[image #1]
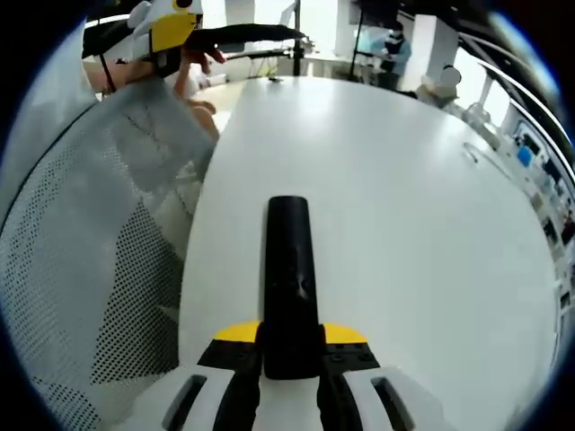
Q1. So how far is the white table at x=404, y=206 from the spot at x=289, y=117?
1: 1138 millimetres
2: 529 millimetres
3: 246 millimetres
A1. 3: 246 millimetres

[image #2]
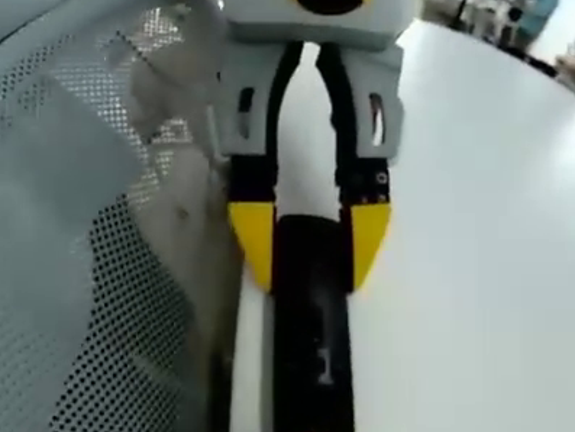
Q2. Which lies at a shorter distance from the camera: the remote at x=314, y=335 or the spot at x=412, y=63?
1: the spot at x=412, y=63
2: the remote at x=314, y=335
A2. 2: the remote at x=314, y=335

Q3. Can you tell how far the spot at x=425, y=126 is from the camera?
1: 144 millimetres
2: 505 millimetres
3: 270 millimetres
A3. 3: 270 millimetres

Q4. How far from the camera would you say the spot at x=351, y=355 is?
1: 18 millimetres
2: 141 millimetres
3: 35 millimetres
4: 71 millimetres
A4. 2: 141 millimetres

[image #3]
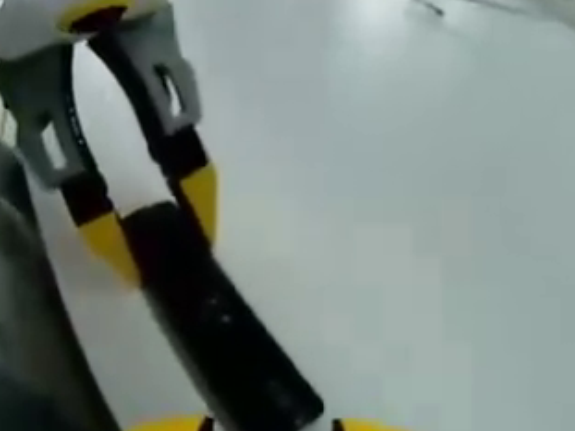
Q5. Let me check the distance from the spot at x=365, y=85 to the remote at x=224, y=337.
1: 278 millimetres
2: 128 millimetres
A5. 1: 278 millimetres

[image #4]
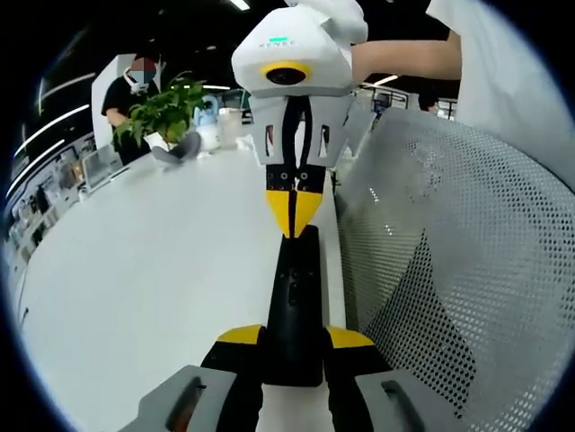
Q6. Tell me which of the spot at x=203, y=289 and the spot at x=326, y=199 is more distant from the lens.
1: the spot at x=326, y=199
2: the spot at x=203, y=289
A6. 1: the spot at x=326, y=199

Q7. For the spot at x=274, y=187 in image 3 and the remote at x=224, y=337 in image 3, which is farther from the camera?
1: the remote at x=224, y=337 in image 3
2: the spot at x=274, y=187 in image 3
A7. 2: the spot at x=274, y=187 in image 3

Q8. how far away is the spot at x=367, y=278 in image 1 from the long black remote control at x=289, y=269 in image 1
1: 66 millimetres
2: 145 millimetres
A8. 1: 66 millimetres

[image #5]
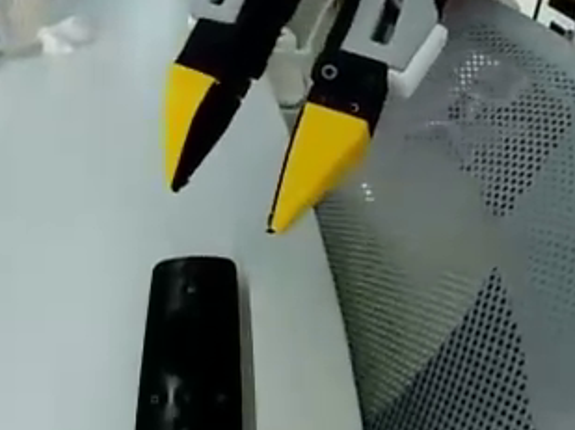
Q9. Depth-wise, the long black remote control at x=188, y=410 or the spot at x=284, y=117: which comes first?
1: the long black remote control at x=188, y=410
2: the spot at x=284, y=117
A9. 1: the long black remote control at x=188, y=410

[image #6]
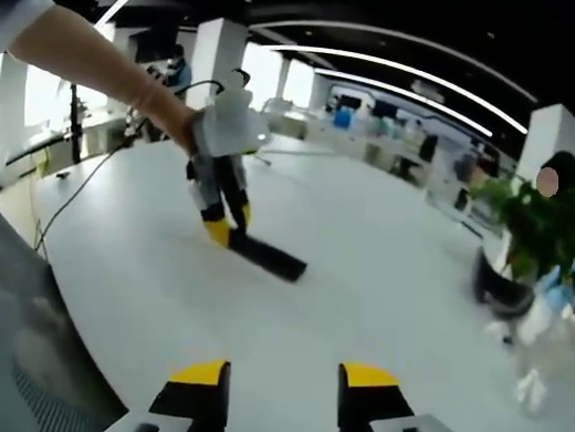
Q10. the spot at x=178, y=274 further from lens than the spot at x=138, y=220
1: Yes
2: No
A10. 2: No

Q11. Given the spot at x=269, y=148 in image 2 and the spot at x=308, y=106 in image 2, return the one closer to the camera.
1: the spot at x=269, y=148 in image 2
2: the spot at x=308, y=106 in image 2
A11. 1: the spot at x=269, y=148 in image 2

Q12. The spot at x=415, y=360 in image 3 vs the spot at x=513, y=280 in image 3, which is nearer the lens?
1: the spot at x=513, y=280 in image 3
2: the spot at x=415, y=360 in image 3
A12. 2: the spot at x=415, y=360 in image 3

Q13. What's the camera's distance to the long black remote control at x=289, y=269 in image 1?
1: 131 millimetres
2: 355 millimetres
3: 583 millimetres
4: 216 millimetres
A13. 1: 131 millimetres

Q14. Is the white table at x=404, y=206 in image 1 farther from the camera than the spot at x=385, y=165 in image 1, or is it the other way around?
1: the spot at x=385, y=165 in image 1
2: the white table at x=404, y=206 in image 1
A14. 1: the spot at x=385, y=165 in image 1

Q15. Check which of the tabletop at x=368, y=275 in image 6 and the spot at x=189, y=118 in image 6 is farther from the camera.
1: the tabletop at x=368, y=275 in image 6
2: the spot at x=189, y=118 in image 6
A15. 1: the tabletop at x=368, y=275 in image 6

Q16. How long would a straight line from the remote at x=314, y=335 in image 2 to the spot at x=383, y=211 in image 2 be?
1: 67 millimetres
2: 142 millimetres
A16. 1: 67 millimetres

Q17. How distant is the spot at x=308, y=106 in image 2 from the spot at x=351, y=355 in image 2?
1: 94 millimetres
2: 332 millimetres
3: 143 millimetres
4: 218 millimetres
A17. 4: 218 millimetres

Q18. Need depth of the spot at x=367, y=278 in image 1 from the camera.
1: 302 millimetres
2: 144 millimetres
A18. 2: 144 millimetres

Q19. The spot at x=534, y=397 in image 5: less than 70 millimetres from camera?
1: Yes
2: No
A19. 2: No

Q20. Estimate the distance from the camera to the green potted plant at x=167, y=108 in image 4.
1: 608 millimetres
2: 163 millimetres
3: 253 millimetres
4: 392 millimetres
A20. 4: 392 millimetres

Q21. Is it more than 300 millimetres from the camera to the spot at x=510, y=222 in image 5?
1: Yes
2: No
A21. 2: No

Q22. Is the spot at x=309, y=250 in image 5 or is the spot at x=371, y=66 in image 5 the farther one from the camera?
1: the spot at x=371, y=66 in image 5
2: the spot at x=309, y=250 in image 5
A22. 2: the spot at x=309, y=250 in image 5

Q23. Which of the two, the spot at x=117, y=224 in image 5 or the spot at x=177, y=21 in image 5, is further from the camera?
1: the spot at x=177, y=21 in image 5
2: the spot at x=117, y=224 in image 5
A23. 1: the spot at x=177, y=21 in image 5

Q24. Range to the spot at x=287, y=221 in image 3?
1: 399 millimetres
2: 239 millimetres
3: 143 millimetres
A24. 2: 239 millimetres

